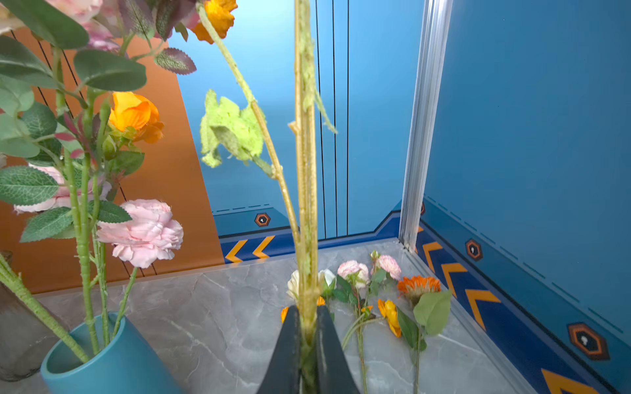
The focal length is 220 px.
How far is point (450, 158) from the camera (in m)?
0.535
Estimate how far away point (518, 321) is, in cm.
41.1
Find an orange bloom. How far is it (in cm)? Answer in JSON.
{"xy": [412, 288], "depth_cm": 46.9}
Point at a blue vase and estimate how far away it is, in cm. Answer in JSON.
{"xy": [126, 370], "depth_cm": 24.8}
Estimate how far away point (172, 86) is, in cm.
49.7
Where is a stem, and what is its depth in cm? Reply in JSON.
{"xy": [119, 319], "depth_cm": 26.4}
